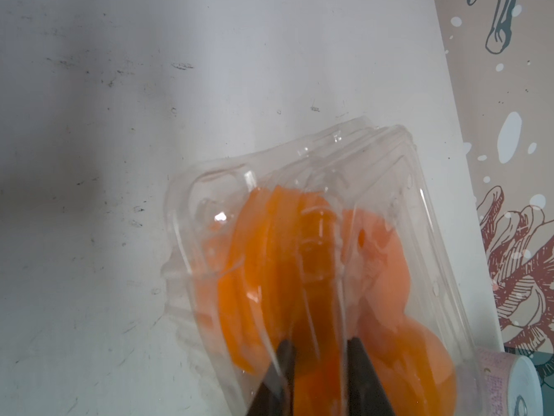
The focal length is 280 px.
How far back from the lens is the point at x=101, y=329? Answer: 15.7 centimetres.
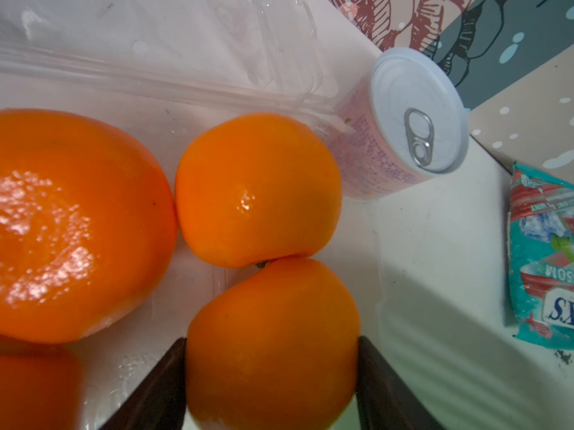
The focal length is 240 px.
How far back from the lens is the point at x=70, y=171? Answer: 6.6 centimetres.
